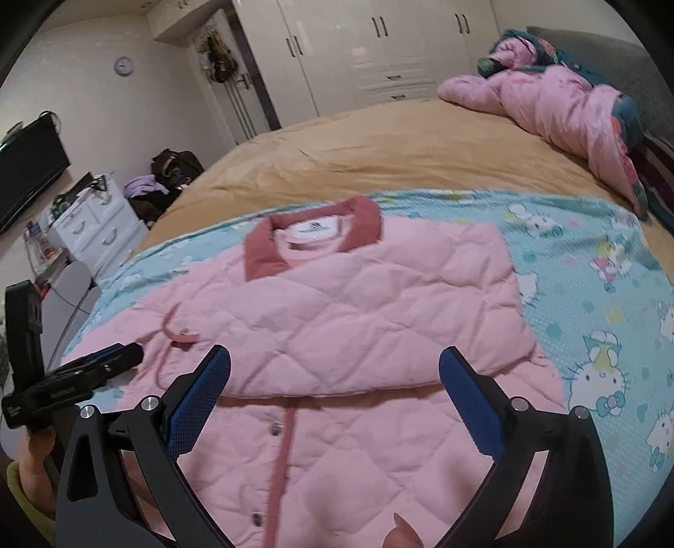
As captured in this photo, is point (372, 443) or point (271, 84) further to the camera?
point (271, 84)

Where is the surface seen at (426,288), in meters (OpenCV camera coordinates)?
(0.097, 0.012, 0.262)

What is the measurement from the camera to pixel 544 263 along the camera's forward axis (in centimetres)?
28.9

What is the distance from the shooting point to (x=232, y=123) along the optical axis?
106.95 inches

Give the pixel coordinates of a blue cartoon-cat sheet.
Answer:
(590,295)

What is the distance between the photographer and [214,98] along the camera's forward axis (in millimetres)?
2448

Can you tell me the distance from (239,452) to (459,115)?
132.5 centimetres

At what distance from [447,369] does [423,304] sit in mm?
152

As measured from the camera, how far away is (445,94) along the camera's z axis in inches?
43.55

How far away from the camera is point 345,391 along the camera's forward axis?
21.1 cm

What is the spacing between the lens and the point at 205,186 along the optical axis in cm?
96.3

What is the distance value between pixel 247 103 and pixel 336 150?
7.954ft

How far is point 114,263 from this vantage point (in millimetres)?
1161

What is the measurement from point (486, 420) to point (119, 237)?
184.1 centimetres

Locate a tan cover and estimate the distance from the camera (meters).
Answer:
(379, 148), 0.728 meters

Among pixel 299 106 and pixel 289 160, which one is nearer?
pixel 289 160

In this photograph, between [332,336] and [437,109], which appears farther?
[437,109]

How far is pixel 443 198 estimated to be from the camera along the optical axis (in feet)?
1.432

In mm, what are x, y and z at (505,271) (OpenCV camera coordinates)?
(200, -8, 255)
